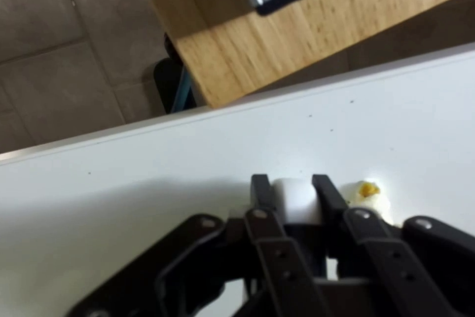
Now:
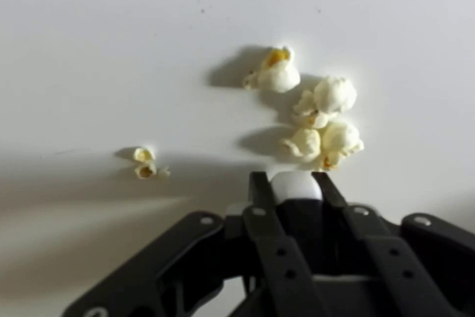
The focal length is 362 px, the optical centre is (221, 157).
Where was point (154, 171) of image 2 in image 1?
hidden
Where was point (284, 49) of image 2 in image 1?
[372, 182]
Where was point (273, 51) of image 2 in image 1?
[363, 184]
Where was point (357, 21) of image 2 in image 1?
[427, 147]
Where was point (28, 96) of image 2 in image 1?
hidden
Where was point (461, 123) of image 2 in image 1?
out of view
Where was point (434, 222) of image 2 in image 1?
on the gripper
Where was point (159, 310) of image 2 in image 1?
on the gripper
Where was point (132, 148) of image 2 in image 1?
hidden
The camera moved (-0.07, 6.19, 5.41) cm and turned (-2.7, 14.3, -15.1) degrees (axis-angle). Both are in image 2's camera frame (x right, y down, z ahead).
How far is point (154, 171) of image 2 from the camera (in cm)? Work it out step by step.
In image 1: hidden, so can't triangulate
Depth ≈ 17.9 cm
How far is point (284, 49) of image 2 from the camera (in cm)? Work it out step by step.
In image 1: (372, 182)
Lens distortion: small
Corrected for the turn = (372, 182) rotated by (2.7, -14.3, 15.1) degrees = (266, 188)
Shift in y = 188 − 49 = 139 px
Pixels from centre = 188 − 157 = 31 px
Depth = (focal length × move down − pixels from centre × move ahead) ÷ shift = (362 × 6.19 − 31 × 5.41) ÷ 139 = (2240.78 − 167.71) ÷ 139 = 2073.07 ÷ 139 = 14.9 cm
